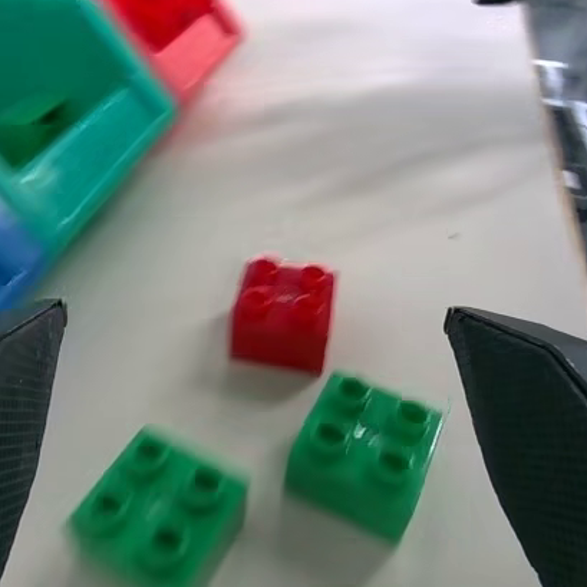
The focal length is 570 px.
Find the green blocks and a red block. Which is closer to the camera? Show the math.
Green blocks: at (158, 517), depth ~ 13.2 cm
Red block: at (283, 312), depth ~ 18.7 cm
Comparison: 13.2 < 18.7
Closer: green blocks
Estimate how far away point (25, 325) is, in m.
0.085
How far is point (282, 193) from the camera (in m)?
0.271
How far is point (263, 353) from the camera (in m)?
0.189
